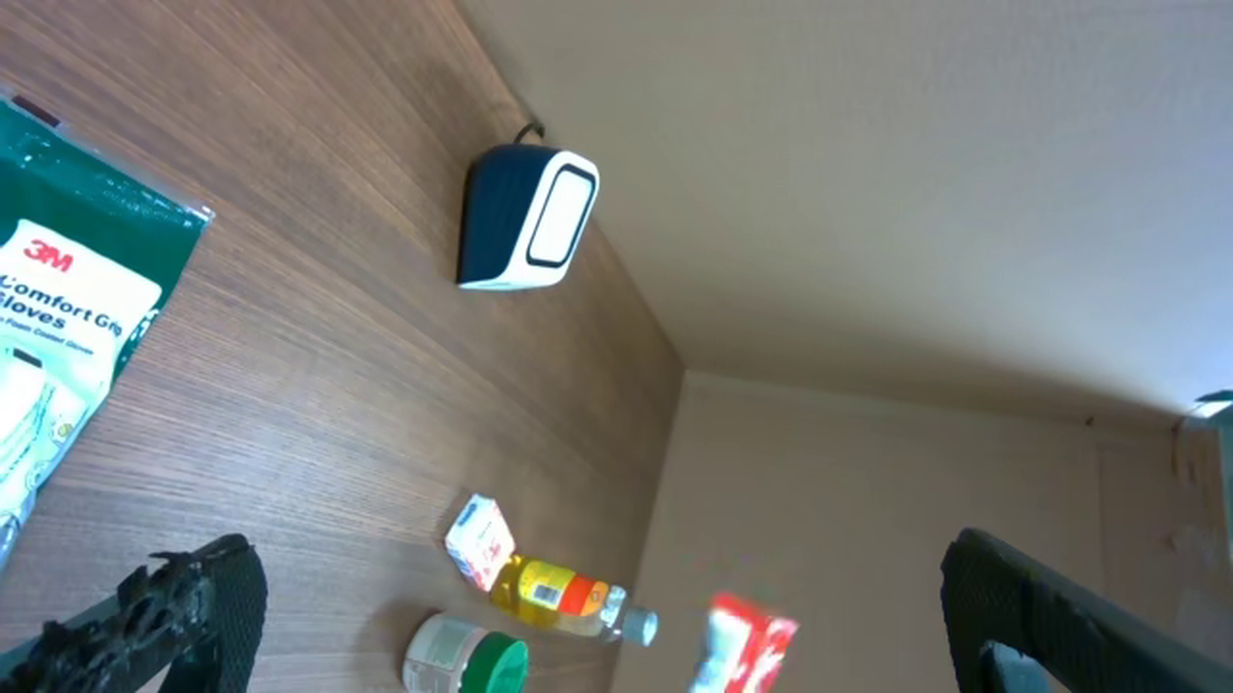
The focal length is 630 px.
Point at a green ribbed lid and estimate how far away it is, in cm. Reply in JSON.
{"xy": [498, 665], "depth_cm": 48.7}
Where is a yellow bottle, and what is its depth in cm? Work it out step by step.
Pixel: (546, 595)
Opposite edges: (567, 632), (584, 576)
Size in the image = √((584 − 567)² + (632 − 576)²) = 59 px
Actual size ≈ 5.3 cm
Distance from the camera = focal length × actual size / size in the image = 630 × 5.3 / 59 = 56.6 cm
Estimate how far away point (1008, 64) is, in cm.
39.4
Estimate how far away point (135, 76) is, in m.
0.282
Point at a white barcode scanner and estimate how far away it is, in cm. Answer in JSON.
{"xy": [532, 183], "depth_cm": 46.3}
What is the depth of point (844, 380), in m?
0.990
